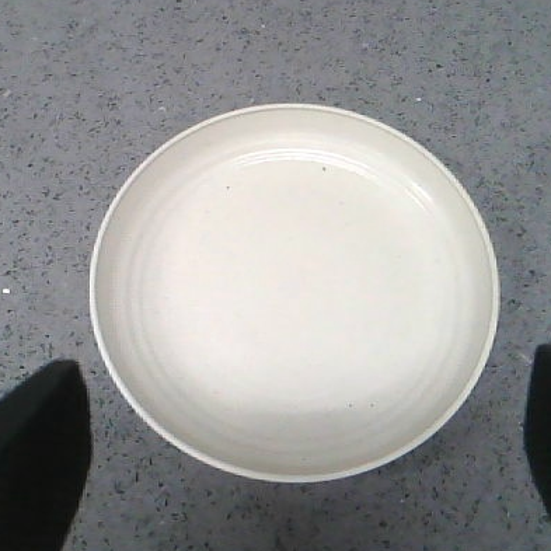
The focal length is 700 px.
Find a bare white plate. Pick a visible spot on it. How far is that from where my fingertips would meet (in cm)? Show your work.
Where the fingertips would meet: at (307, 398), depth ≈ 12.0 cm
Bare white plate: at (296, 295), depth ≈ 34.6 cm
Ahead = object depth - fingertip depth = 34.6 - 12.0 = 22.6 cm
Right of the fingertips ≈ -0.5 cm
Down from the fingertips ≈ 0.5 cm
Total distance = sqrt(ahead^2 + right^2 + down^2) = sqrt(22.6^2 + (-0.5)^2 + 0.5^2) = 22.6 cm
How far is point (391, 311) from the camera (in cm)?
34.4
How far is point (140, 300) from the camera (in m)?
0.337
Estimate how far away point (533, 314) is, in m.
0.357
